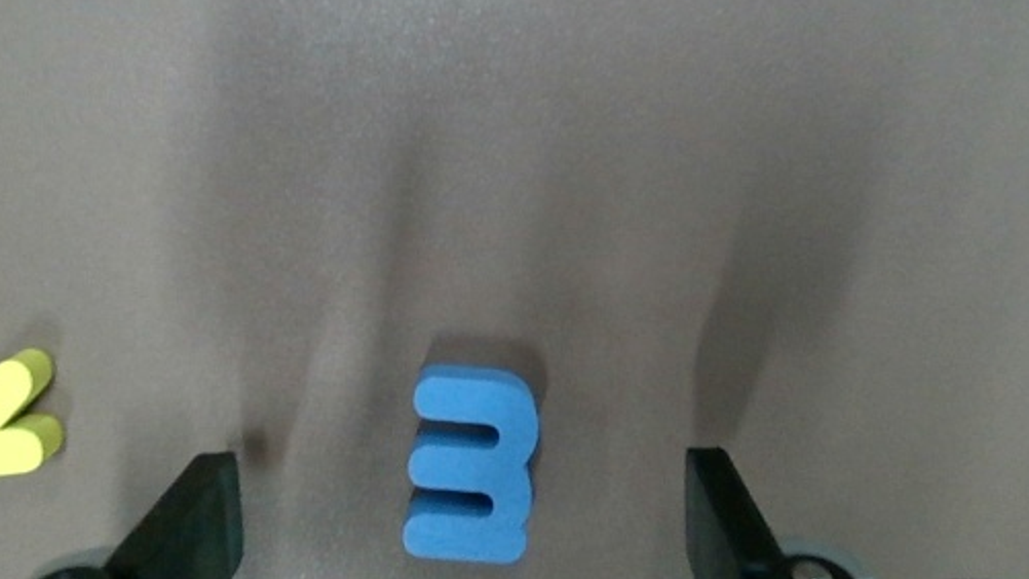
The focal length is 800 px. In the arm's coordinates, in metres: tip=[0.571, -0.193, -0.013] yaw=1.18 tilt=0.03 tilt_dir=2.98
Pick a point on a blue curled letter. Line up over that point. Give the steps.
Blue curled letter: at (467, 516)
Spot straight below the gripper: (463, 464)
Gap right in the image ≈ 0.002 m
Gap up in the image ≈ -0.005 m
Image right, in the arm's axes = (cos(yaw), sin(yaw)) = (cos(1.18), sin(1.18)) = (0.381, 0.925)
Image up, in the arm's axes = (-sin(yaw), cos(yaw)) = (-0.925, 0.381)
Move = gap right × image right + gap up × image up = 0.002 × (0.381, 0.925) + (-0.005) × (-0.925, 0.381) = (0.005, 0.000) m
Target = tip + move = (0.571, -0.193) + (0.005, 0.000) = (0.576, -0.193) m
Distance to move = √(0.005² + 0.000²) = 0.005 m
Lined up before the move (within 0.02 m)? 0.005 < 0.02, so yes
